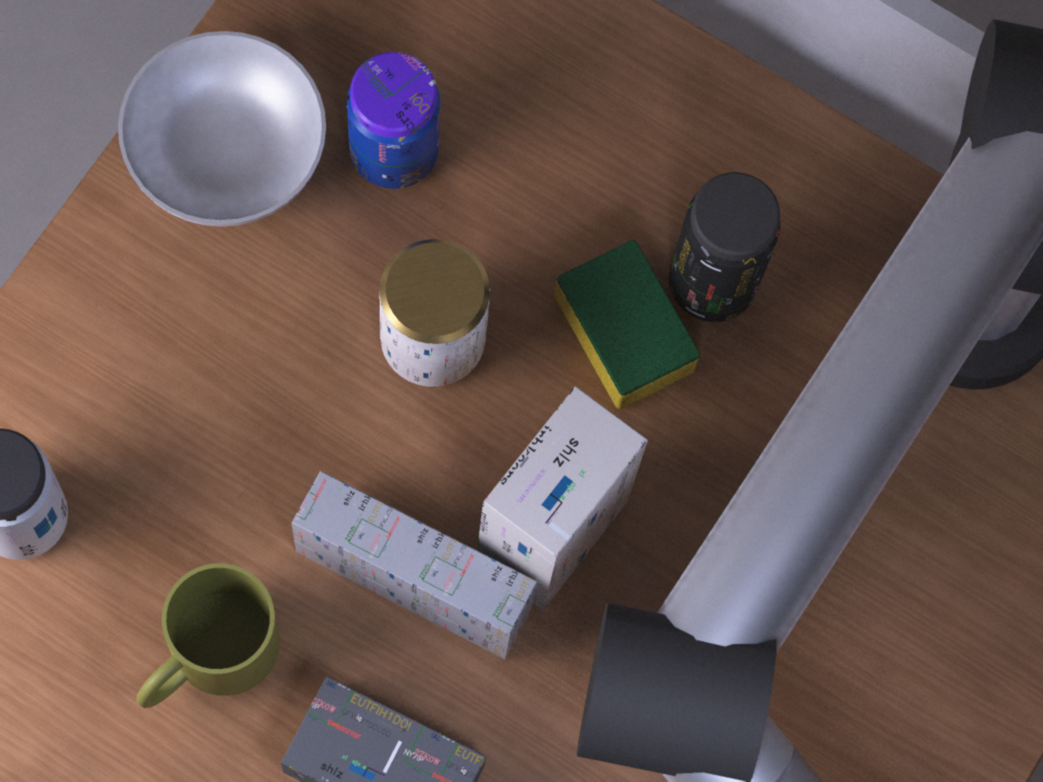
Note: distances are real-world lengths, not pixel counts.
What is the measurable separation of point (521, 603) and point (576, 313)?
0.225 m

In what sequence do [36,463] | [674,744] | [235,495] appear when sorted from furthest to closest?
[235,495]
[36,463]
[674,744]

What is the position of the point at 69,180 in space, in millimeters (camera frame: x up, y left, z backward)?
(213, 456, -2751)

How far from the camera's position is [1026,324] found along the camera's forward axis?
1.913m

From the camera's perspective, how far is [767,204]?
1813 millimetres

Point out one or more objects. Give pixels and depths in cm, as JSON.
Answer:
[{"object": "can", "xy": [434, 312], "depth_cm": 181.8}, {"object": "jar", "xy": [394, 120], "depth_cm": 185.4}]

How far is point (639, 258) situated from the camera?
1.909m

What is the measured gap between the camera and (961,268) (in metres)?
1.682

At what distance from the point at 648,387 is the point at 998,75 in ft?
1.149

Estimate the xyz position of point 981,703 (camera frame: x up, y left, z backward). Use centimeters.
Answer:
(-21.4, -31.6, -187.1)

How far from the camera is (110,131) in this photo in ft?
9.082

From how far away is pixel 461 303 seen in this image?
1.820 meters

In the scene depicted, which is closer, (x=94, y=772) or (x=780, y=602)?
(x=780, y=602)

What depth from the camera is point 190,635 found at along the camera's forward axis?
73.08 inches

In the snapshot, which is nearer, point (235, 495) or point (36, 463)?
point (36, 463)

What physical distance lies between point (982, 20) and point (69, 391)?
1292 millimetres

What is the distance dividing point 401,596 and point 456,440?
0.129 m

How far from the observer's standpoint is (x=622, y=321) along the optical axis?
1896mm
